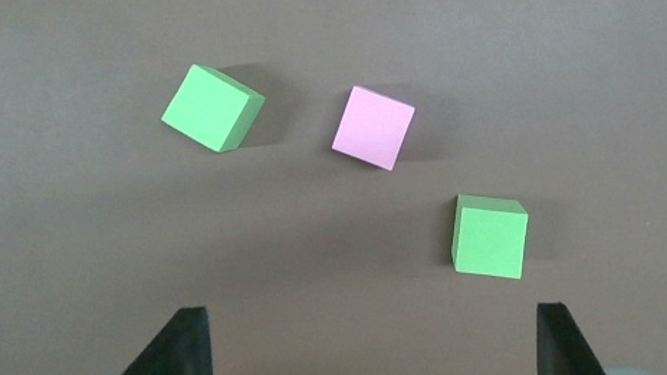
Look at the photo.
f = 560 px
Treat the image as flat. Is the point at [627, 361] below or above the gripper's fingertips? Below
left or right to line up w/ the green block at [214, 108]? left
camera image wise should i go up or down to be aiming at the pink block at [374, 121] up
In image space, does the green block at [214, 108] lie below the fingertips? No
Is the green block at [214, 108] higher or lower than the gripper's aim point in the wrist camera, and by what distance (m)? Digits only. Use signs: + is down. -0.022
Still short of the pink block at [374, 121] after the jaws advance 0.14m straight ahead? Yes
